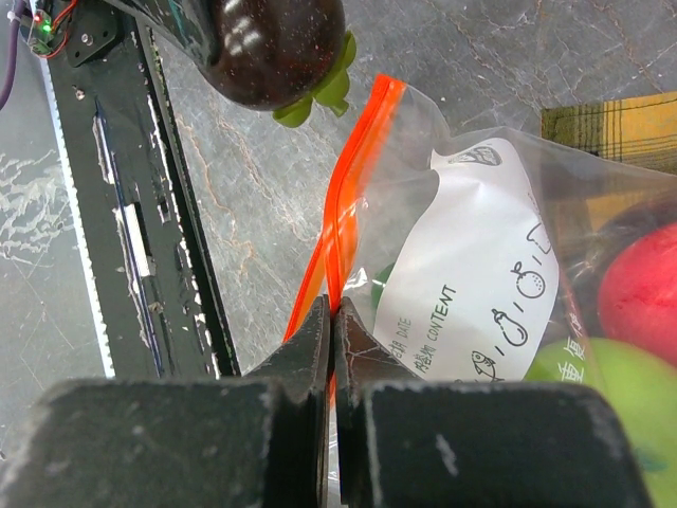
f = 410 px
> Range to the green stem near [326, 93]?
172 millimeters
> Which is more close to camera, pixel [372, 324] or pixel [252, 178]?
Pixel [372, 324]
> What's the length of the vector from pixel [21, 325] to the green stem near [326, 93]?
445 millimeters
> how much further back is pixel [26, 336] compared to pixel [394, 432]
399 millimeters
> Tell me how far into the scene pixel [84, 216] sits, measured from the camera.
405 millimeters
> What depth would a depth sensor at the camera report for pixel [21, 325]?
433 millimeters
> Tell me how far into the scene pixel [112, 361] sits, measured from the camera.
384 millimeters
